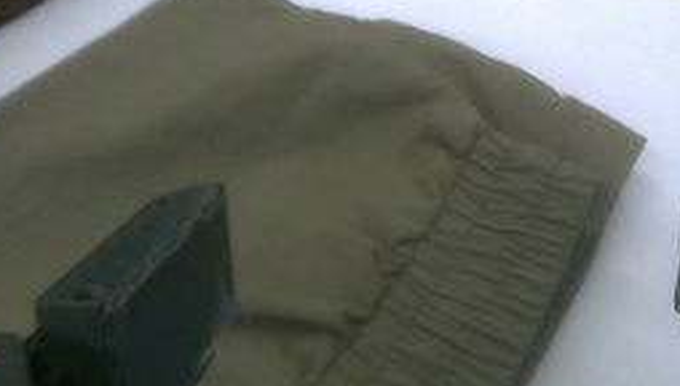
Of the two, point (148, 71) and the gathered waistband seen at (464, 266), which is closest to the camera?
The gathered waistband seen at (464, 266).
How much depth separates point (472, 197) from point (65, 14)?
6.4 inches.
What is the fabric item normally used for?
It looks like a garment, so it is normally worn as clothing.
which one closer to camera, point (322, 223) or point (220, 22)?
Point (322, 223).
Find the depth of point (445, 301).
7.1 inches.
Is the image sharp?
No, it's rather blurry
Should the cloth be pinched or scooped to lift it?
Pinched
